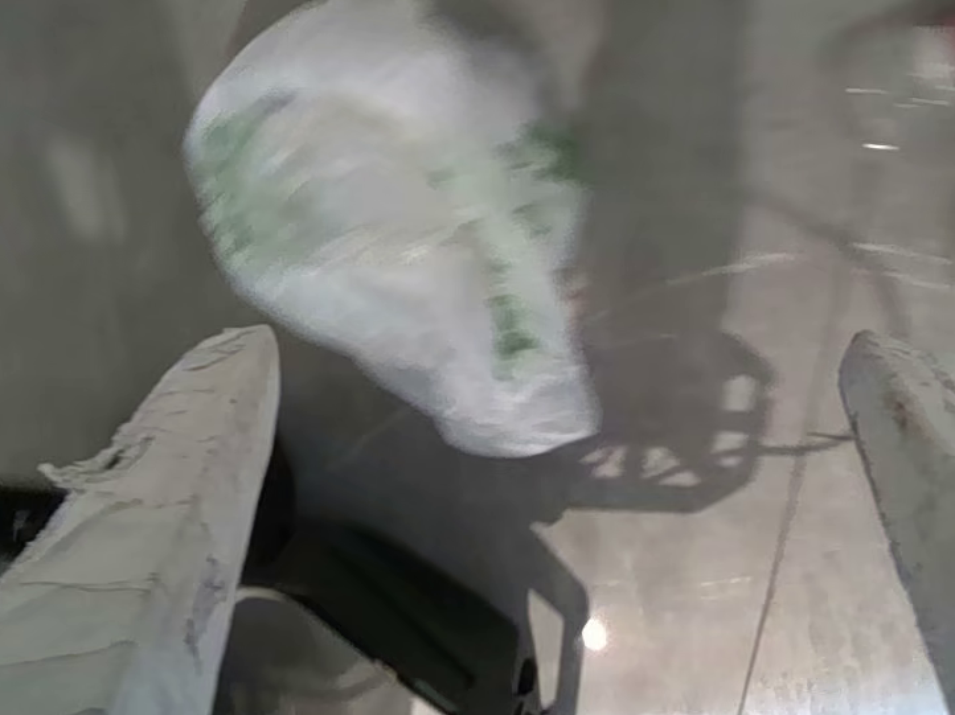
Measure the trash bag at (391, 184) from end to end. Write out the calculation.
True size: about 23.5 cm
Edge pixels: (227, 68), (566, 308)
Apparent size = sqrt((566 - 227)^2 + (308 - 68)^2) = 415 px
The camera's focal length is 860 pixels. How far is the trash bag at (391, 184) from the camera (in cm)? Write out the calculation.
Distance = focal length * true size / apparent size = 860 * 23.5 / 415 = 48.7 cm
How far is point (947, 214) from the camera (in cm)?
57.3
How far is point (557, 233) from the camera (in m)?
0.49
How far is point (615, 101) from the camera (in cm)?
57.8
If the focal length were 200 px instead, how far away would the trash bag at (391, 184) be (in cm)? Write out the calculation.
Distance = focal length * true size / apparent size = 200 * 23.5 / 415 = 11.3 cm
